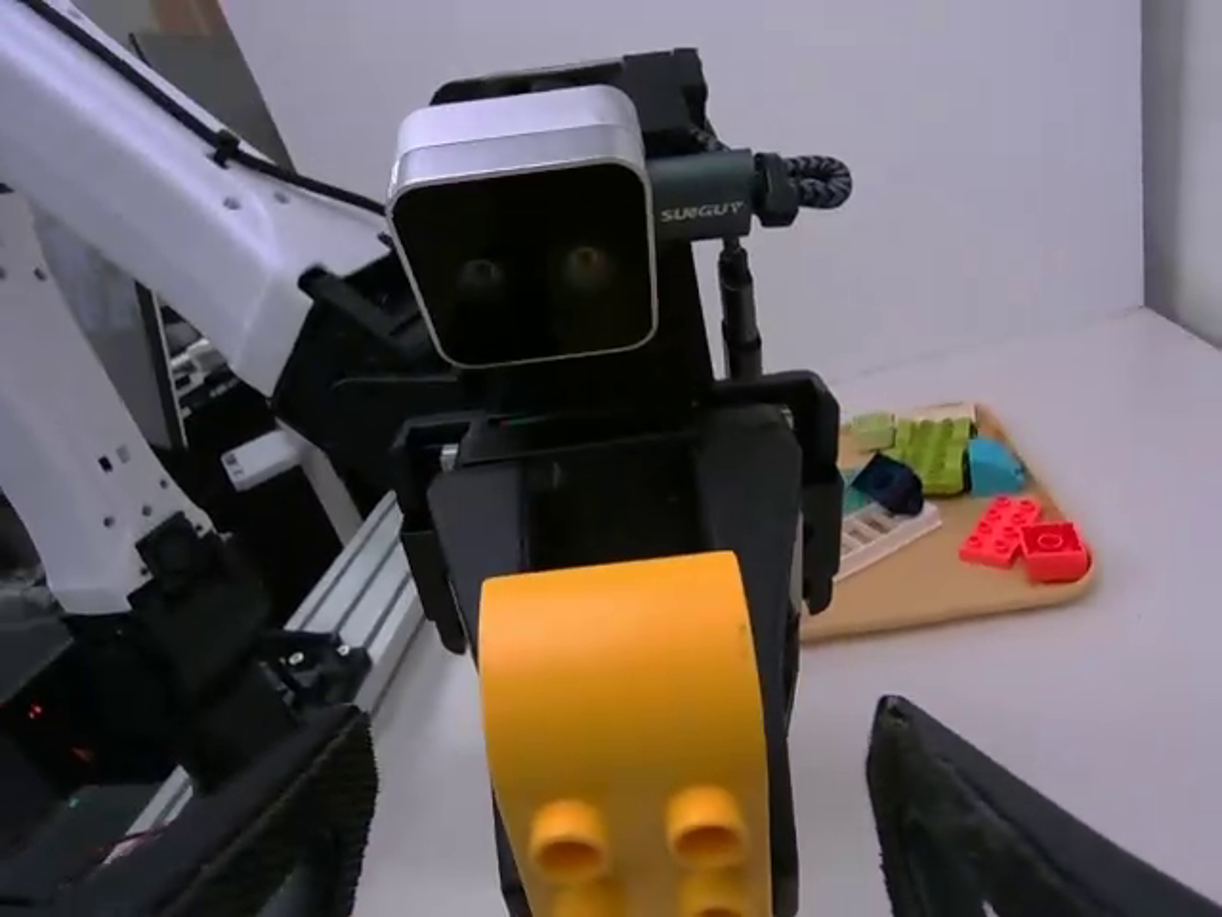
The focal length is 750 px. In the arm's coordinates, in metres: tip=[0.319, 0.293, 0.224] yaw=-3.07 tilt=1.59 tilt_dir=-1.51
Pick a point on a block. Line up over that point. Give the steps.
Block: at (619, 671)
Where the gripper would land: (618, 742)
Offset right in the picture ≈ 0.005 m
Offset up in the picture ≈ -0.004 m
Picture right, in the arm's axes = (cos(yaw), sin(yaw)) = (cos(-3.07), sin(-3.07)) = (-0.997, -0.072)
Picture up, in the arm's axes = (-sin(yaw), cos(yaw)) = (0.072, -0.997)
Move = offset right × picture right + offset up × picture up = 0.005 × (-0.997, -0.072) + (-0.004) × (0.072, -0.997) = (-0.005, 0.004) m
Target = tip + move = (0.319, 0.293) + (-0.005, 0.004) = (0.314, 0.297) m
Distance to move = √((-0.005)² + 0.004²) = 0.006 m
Lined up before the move (within 0.02 m)? 0.006 < 0.02, so yes
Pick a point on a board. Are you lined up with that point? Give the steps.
Board: at (917, 598)
Where the gripper would land: (618, 742)
Offset right in the picture ≈ 0.124 m
Offset up in the picture ≈ 0.323 m
Picture right, in the arm's axes = (cos(yaw), sin(yaw)) = (cos(-3.07), sin(-3.07)) = (-0.997, -0.072)
Picture up, in the arm's axes = (-sin(yaw), cos(yaw)) = (0.072, -0.997)
Move = offset right × picture right + offset up × picture up = 0.124 × (-0.997, -0.072) + 0.323 × (0.072, -0.997) = (-0.100, -0.331) m
Target = tip + move = (0.319, 0.293) + (-0.100, -0.331) = (0.219, -0.038) m
Distance to move = √((-0.100)² + (-0.331)²) = 0.346 m
Lined up (within 0.02 m)? 0.346 ≥ 0.02, so no
